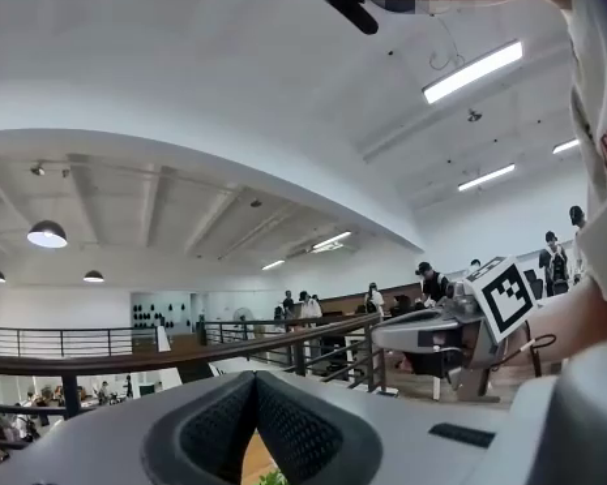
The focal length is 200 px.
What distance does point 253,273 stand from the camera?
238.35 inches

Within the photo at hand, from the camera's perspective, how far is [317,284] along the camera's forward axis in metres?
6.181

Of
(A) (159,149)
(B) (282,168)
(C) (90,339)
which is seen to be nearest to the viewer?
(A) (159,149)

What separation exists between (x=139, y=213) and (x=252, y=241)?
10.561 ft

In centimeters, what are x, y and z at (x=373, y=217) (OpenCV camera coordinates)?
(95.8, -35.4, 274.2)

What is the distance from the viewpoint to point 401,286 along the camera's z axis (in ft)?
16.852

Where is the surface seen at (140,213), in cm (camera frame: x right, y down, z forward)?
(-365.7, -83.1, 357.3)

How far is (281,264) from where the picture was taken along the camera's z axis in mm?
6452

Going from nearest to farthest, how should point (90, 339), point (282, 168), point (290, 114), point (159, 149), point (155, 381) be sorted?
point (159, 149) → point (282, 168) → point (290, 114) → point (90, 339) → point (155, 381)

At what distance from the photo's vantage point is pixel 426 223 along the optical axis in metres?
5.042

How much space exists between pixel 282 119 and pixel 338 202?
3.556 ft

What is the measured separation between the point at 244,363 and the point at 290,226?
12.133ft

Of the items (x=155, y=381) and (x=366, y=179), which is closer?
(x=366, y=179)

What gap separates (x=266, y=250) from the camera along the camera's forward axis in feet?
21.118

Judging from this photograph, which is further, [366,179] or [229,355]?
[366,179]

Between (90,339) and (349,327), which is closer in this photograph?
(349,327)

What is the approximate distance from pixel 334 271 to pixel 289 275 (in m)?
1.456

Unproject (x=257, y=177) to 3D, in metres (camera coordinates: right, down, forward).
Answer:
(-0.328, -0.495, 1.453)

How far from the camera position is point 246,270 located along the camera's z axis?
19.629 ft

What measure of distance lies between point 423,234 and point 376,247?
1.309 meters

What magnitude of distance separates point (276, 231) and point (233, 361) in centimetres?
368.3

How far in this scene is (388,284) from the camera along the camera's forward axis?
17.563 ft

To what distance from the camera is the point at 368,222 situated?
2673mm
